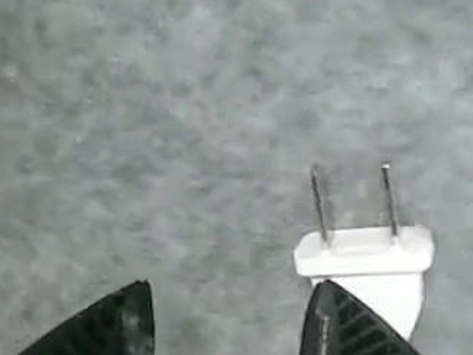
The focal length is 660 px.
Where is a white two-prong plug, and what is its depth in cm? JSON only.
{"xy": [380, 263], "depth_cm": 12.4}
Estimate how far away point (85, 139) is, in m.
0.139
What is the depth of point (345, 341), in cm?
10.4
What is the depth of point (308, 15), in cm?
12.1
